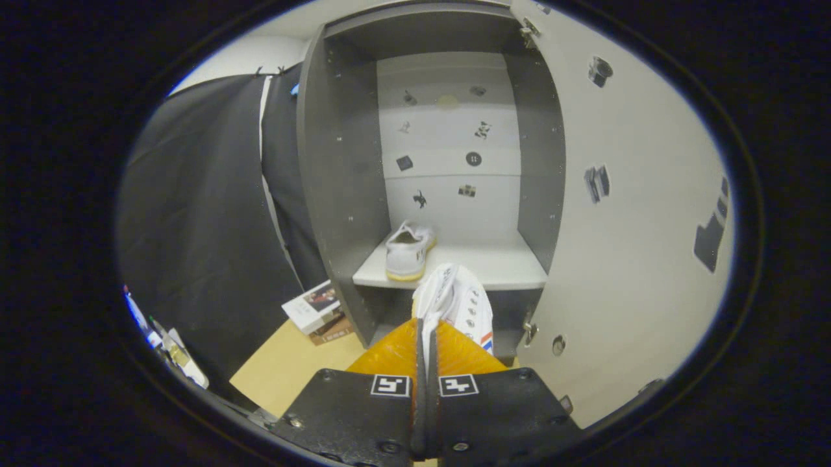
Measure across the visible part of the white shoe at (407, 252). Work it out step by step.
Real span: about 7.6 cm
Edges: (385, 243), (425, 259)
Span in pixels = sqrt((425 - 385)^2 + (259 - 243)^2) = 43 px
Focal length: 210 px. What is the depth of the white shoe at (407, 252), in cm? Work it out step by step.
Depth = focal length * real span / span in pixels = 210 * 7.6 / 43 = 37.1 cm
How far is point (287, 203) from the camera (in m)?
0.807
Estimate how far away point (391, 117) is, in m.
0.469
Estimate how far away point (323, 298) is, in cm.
60.8
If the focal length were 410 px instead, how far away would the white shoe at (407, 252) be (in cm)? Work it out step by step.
Depth = focal length * real span / span in pixels = 410 * 7.6 / 43 = 72.5 cm
